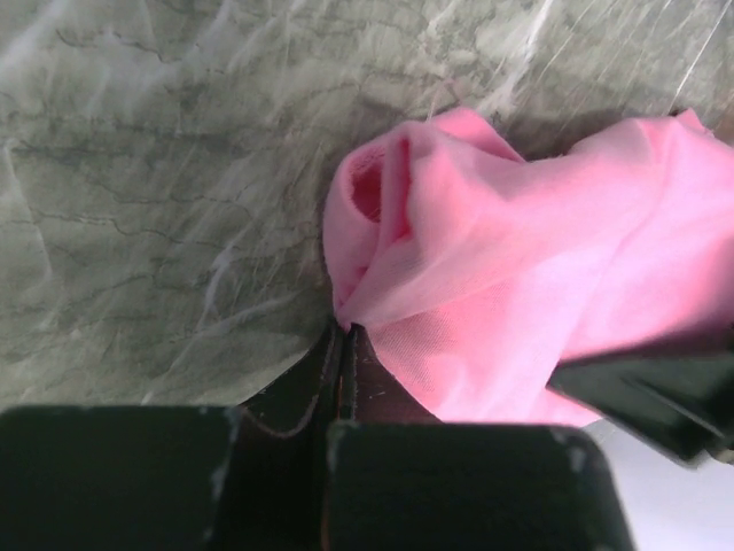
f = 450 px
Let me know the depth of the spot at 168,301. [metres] It's roughly 0.110m from the lens.
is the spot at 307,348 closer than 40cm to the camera yes
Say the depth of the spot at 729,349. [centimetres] 18.7cm or so.
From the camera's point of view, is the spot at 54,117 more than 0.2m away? no
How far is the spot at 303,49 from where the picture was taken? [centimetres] It's roughly 9.4cm from the lens.
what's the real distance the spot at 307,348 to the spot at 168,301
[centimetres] I get 5.3cm.
